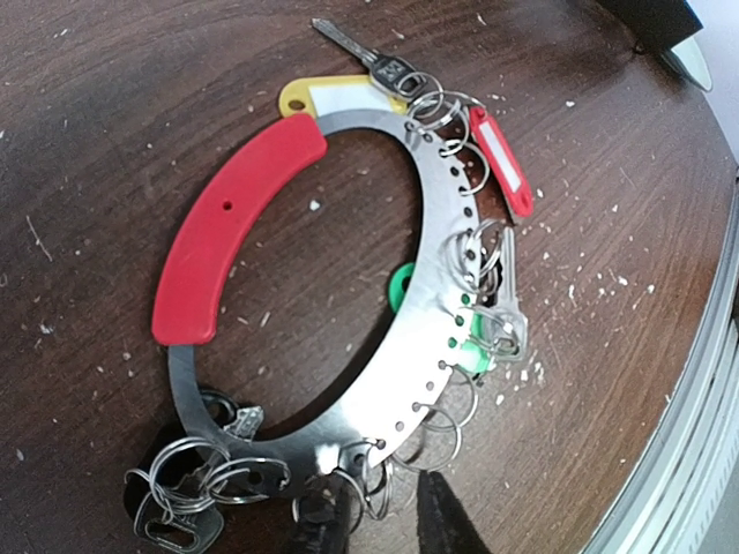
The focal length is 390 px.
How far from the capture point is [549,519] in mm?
139

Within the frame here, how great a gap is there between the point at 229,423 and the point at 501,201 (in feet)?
0.420

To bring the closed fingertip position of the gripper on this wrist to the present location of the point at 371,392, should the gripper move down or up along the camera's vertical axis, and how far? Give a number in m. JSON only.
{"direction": "up", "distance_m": 0.021}

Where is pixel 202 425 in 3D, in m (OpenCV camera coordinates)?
(-0.048, 0.037, 0.092)

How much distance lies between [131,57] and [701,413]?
381 mm

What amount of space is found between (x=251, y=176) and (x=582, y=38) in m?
0.259

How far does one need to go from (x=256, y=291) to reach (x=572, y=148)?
17.0 cm

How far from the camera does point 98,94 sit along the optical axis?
9.6 cm

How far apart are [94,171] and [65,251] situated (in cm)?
2.6

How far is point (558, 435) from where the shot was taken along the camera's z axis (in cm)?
14.6

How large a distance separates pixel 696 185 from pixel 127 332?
0.397m

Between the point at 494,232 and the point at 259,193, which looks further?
the point at 494,232

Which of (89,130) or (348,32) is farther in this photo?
(348,32)

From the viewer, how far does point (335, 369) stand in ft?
0.377

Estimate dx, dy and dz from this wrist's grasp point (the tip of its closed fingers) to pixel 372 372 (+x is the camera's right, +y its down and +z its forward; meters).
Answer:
(-0.004, -0.027, 0.023)

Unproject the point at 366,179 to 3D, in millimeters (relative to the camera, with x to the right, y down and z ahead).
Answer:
(-5, -37, 129)

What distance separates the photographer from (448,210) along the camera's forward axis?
0.438 feet

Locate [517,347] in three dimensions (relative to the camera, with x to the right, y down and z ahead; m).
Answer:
(0.052, 0.022, 0.141)

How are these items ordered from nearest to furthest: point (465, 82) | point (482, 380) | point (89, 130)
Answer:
1. point (89, 130)
2. point (482, 380)
3. point (465, 82)

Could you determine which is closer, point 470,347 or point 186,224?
point 186,224

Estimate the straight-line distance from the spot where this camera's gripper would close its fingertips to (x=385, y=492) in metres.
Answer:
0.025

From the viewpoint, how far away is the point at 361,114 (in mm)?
128

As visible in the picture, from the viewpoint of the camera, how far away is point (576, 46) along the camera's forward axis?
207mm

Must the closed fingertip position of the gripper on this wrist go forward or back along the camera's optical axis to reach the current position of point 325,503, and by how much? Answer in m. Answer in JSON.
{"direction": "back", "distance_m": 0.019}

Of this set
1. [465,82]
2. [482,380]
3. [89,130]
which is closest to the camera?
[89,130]

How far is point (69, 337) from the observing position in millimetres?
85

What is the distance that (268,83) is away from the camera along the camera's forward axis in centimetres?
12.0
